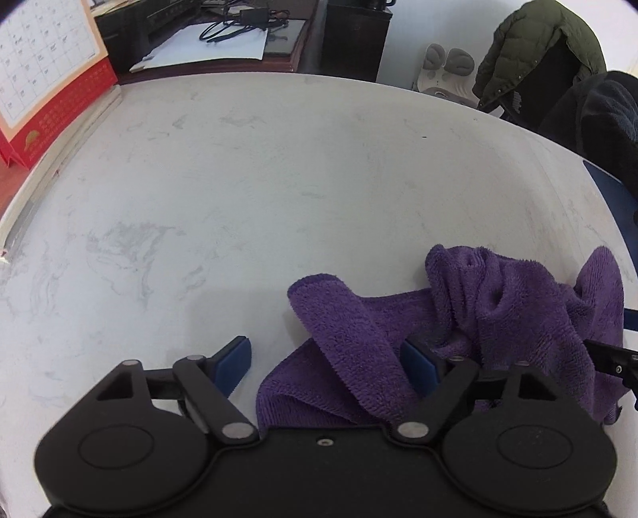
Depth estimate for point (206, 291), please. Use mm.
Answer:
185mm.
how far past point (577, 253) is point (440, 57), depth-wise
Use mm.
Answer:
1040mm.
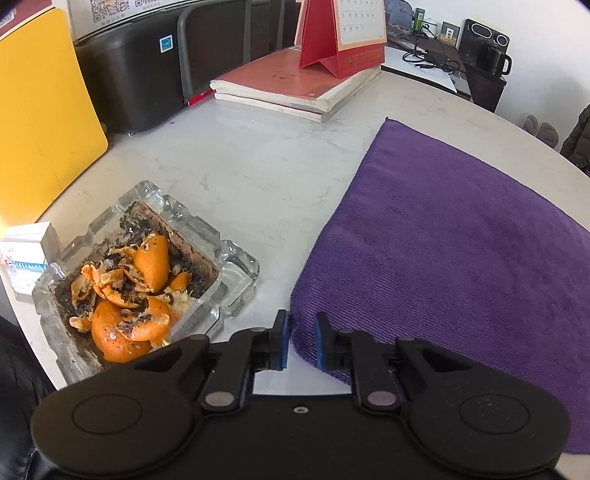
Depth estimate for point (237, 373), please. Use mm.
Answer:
71mm.
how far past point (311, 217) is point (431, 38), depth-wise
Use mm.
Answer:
868mm.
